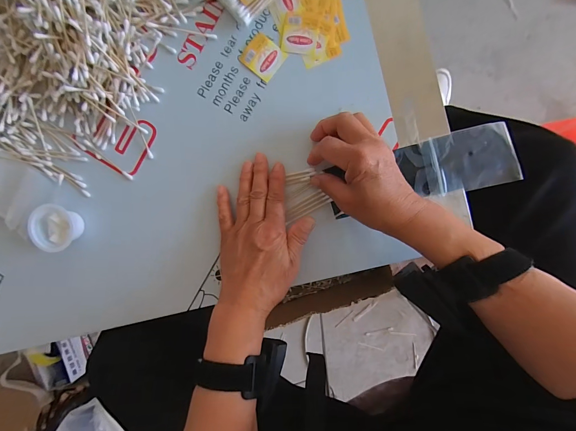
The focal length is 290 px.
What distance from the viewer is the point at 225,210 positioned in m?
0.33

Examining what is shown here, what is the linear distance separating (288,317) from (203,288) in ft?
1.58

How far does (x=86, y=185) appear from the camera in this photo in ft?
1.17

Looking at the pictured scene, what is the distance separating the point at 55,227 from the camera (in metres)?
0.34

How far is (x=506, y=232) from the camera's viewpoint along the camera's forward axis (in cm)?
31.9

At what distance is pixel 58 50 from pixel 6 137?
0.13 meters

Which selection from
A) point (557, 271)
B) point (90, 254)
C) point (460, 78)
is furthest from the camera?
point (460, 78)

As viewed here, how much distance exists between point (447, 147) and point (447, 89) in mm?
491

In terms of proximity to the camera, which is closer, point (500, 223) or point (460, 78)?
point (500, 223)

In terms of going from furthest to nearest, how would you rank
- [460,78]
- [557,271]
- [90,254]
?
[460,78] → [90,254] → [557,271]

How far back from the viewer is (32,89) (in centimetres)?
34.4

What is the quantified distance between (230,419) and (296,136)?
0.935 ft

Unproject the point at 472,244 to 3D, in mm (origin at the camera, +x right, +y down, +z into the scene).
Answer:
(154, 24, 245)

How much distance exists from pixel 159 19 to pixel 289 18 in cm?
14.8

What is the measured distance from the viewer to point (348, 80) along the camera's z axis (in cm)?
33.4

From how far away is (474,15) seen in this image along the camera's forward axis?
2.432 ft

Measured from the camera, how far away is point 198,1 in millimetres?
336

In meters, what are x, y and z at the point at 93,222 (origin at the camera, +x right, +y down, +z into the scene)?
(-0.235, 0.009, 0.356)

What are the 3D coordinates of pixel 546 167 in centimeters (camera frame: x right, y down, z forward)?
(27.4, -5.1, 31.2)

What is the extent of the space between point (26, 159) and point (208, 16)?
0.902 feet

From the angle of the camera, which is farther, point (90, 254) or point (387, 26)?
point (90, 254)

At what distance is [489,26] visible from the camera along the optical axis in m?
0.75
